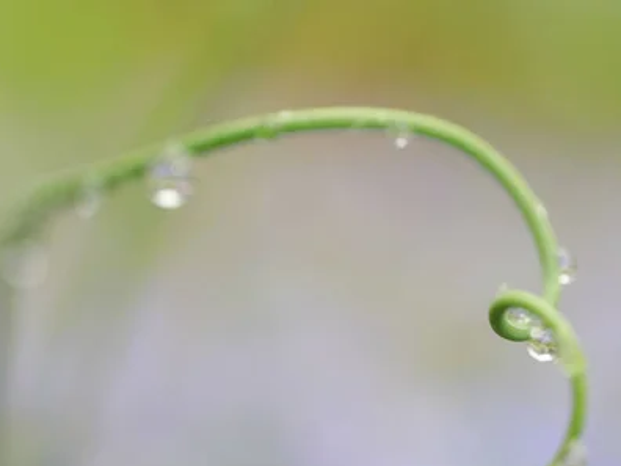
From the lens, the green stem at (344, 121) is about 2.5 inches away.
